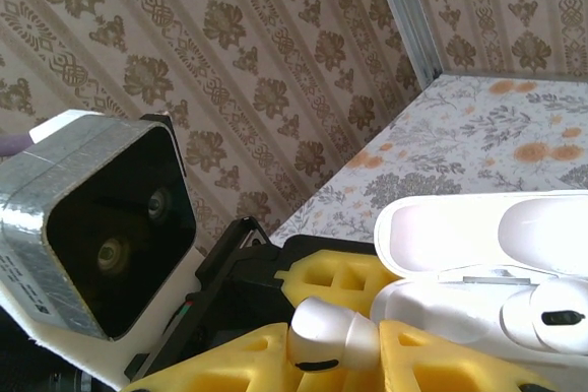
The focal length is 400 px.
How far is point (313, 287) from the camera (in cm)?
12.0
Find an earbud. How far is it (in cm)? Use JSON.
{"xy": [330, 334], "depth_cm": 8.2}
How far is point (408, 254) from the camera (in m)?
0.105
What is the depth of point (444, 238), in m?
0.100
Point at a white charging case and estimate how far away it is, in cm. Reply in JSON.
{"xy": [508, 227], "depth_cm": 9.4}
